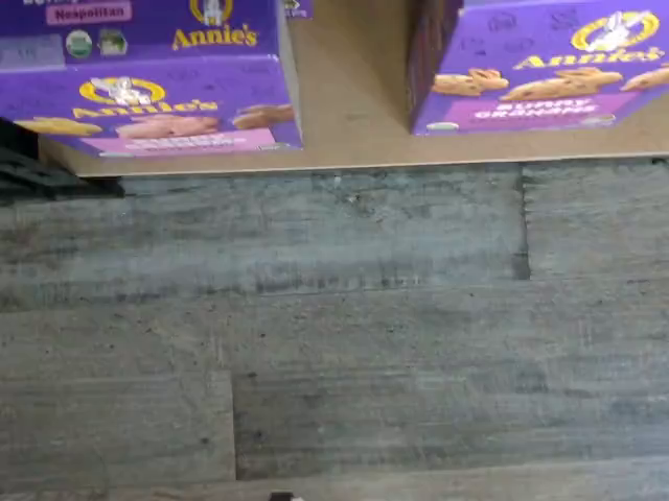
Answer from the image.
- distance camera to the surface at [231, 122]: 13 inches
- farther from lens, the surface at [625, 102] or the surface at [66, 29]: the surface at [625, 102]
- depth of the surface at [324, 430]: 20 inches
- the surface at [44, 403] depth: 20 inches
